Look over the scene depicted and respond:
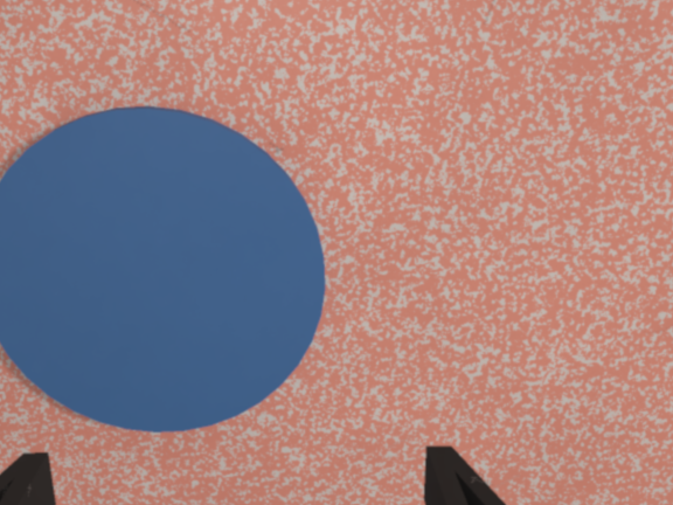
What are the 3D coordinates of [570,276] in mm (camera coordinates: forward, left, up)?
(236, -69, -7)

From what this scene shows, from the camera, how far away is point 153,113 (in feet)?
0.680

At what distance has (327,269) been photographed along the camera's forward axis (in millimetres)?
231

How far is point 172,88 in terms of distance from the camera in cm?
20.9

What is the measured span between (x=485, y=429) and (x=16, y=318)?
0.151 meters

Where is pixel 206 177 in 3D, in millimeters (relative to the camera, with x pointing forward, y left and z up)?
(214, 36, 21)

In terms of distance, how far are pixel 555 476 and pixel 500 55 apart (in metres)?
0.139

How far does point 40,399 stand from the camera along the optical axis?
0.788 feet

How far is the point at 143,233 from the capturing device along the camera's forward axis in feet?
0.718

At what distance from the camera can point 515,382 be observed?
24.8 centimetres

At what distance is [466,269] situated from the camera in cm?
23.4

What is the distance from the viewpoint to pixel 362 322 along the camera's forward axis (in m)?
0.238
